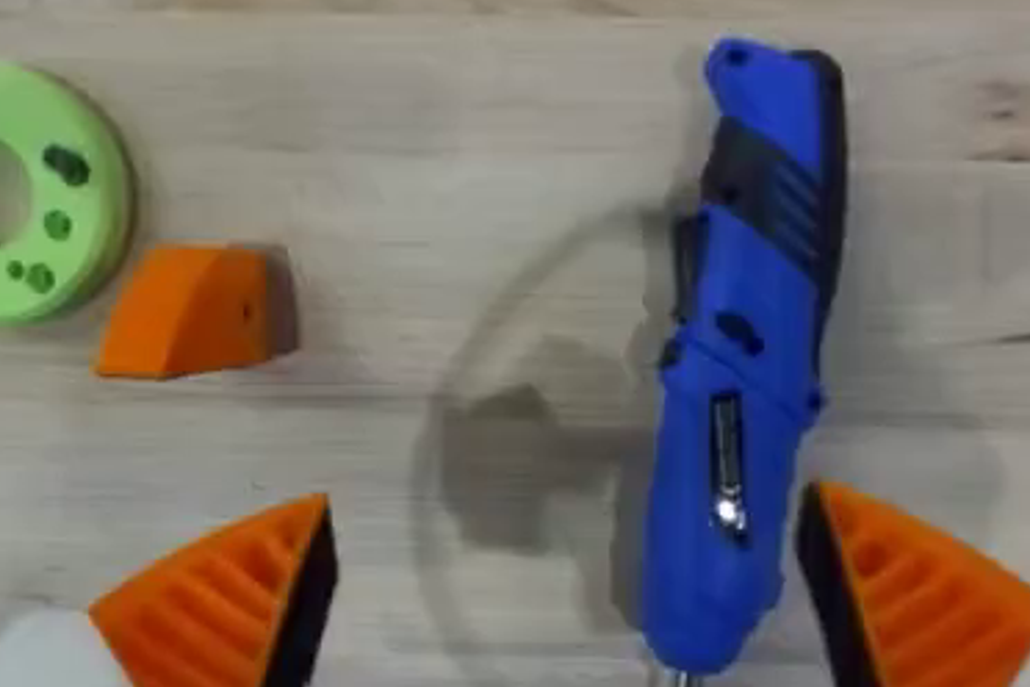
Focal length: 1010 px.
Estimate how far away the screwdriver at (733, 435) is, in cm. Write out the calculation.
Physical size: about 20.1 cm
Opposite edges: (703, 677), (781, 50)
Apparent size = sqrt((781 - 703)^2 + (677 - 50)^2) = 632 px
Distance = focal length * physical size / apparent size = 1010 * 20.1 / 632 = 32.1 cm
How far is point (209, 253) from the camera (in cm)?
31.4
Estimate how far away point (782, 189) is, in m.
0.314
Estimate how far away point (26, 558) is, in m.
0.385
